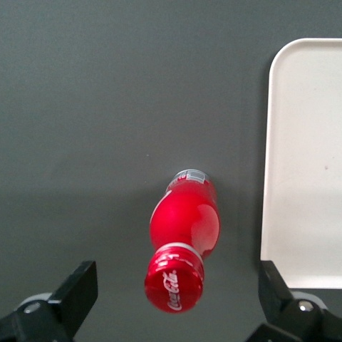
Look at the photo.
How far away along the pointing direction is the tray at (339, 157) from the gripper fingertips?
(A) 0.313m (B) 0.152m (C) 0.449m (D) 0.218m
(B) 0.152m
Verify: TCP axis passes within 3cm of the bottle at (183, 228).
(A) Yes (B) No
(A) Yes
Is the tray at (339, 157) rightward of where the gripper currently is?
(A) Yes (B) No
(A) Yes
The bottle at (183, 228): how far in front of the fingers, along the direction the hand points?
0.018m
